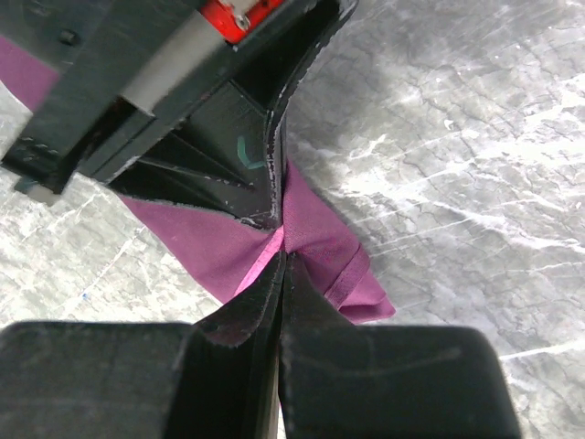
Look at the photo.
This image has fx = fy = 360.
The depth of the surface at (536, 419) is 19.5 cm.
The distance separating the surface at (18, 27) and the surface at (68, 235) is roughly 17.9 cm.
In the real scene, the surface at (249, 45) and the surface at (72, 244) are separated by 21.2 cm, point to point.
The distance between the camera and the surface at (68, 235) comes out to 22.2 cm.
